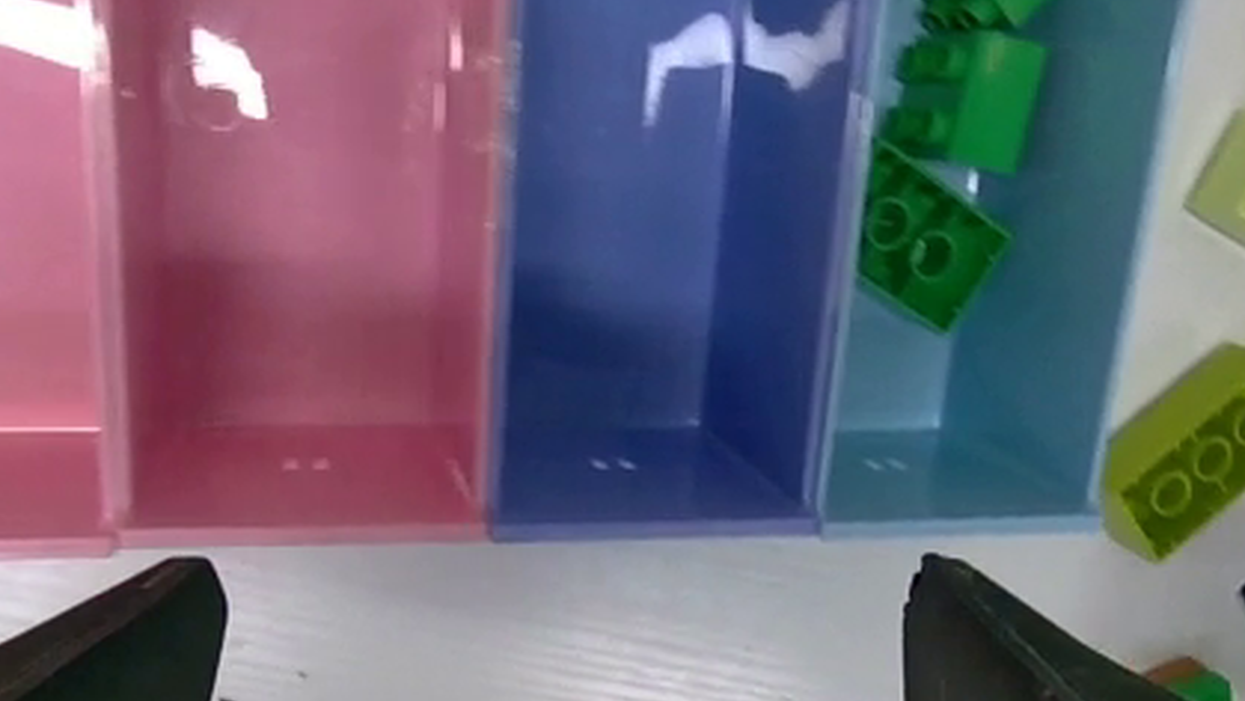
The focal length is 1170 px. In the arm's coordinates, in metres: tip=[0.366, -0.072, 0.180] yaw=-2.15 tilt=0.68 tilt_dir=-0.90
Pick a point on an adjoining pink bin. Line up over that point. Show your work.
Adjoining pink bin: at (93, 93)
Spot straight below the gripper: (392, 376)
Offset right in the picture ≈ -0.058 m
Offset up in the picture ≈ 0.066 m
Picture right, in the arm's axes = (cos(yaw), sin(yaw)) = (cos(-2.15), sin(-2.15)) = (-0.547, -0.837)
Picture up, in the arm's axes = (-sin(yaw), cos(yaw)) = (0.837, -0.547)
Move = offset right × picture right + offset up × picture up = -0.058 × (-0.547, -0.837) + 0.066 × (0.837, -0.547) = (0.087, 0.012) m
Goal = tip + move = (0.366, -0.072) + (0.087, 0.012) = (0.453, -0.060) m
Length of the move = √(0.087² + 0.012²) = 0.088 m
Lined up before the move (within 0.02 m)? 0.088 ≥ 0.02, so no
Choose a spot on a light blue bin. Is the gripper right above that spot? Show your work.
Light blue bin: at (970, 429)
Spot straight below the gripper: (392, 376)
Offset right in the picture ≈ 0.159 m
Offset up in the picture ≈ -0.018 m
Picture right, in the arm's axes = (cos(yaw), sin(yaw)) = (cos(-2.15), sin(-2.15)) = (-0.547, -0.837)
Picture up, in the arm's axes = (-sin(yaw), cos(yaw)) = (0.837, -0.547)
Move = offset right × picture right + offset up × picture up = 0.159 × (-0.547, -0.837) + (-0.018) × (0.837, -0.547) = (-0.102, -0.123) m
Goal = tip + move = (0.366, -0.072) + (-0.102, -0.123) = (0.264, -0.195) m
Length of the move = √((-0.102)² + (-0.123)²) = 0.160 m
Lined up (within 0.02 m)? 0.160 ≥ 0.02, so no
